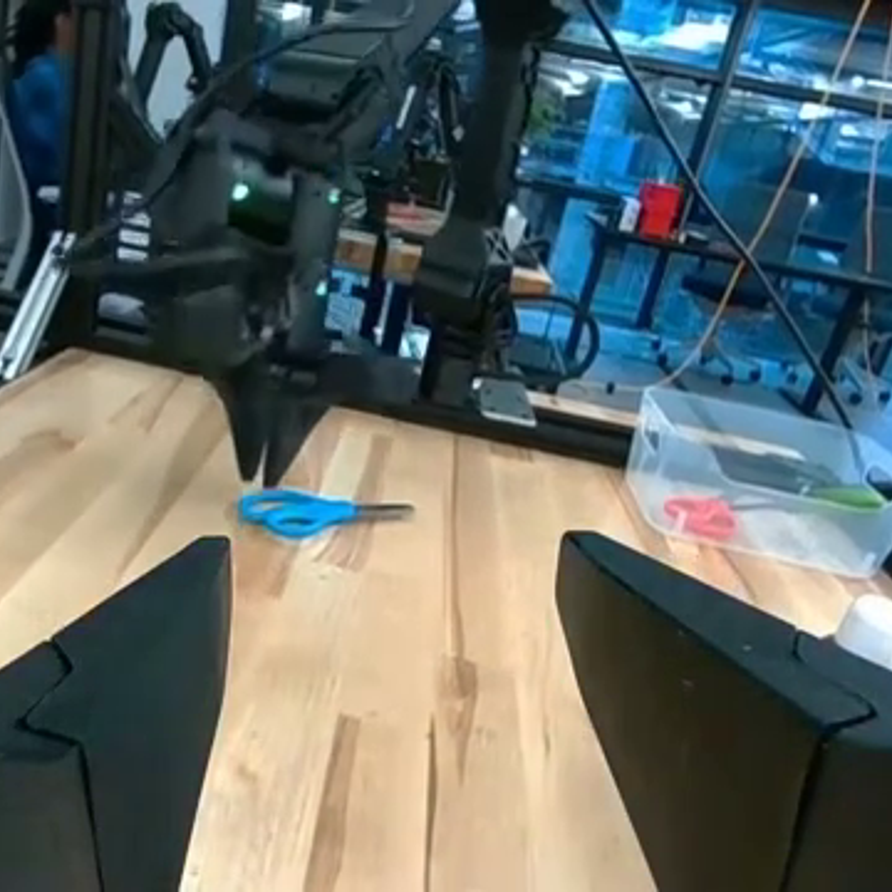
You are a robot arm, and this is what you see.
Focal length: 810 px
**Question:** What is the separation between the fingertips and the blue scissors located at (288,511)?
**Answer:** The gap from the gripper tips to the blue scissors located at (288,511) is around 43.4 cm.

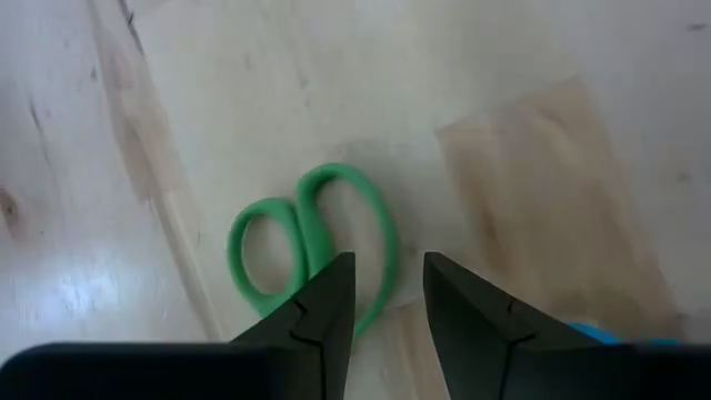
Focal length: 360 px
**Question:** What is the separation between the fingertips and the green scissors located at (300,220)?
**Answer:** The gap from the gripper tips to the green scissors located at (300,220) is around 3.3 cm.

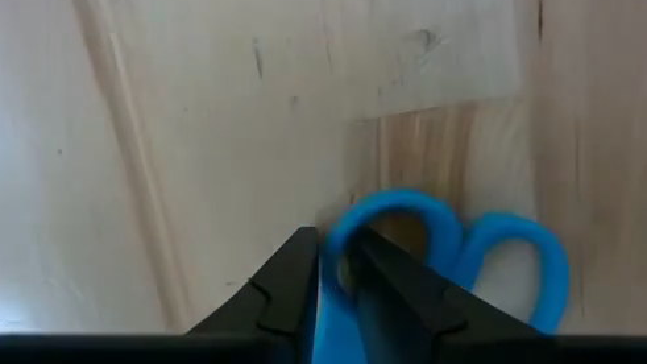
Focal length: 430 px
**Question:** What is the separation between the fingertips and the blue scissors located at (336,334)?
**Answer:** The gap from the gripper tips to the blue scissors located at (336,334) is around 2.3 cm.

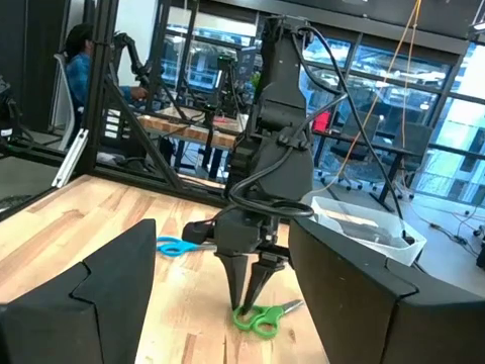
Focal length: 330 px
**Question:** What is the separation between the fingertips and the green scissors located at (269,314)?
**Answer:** The gap from the gripper tips to the green scissors located at (269,314) is around 36.2 cm.

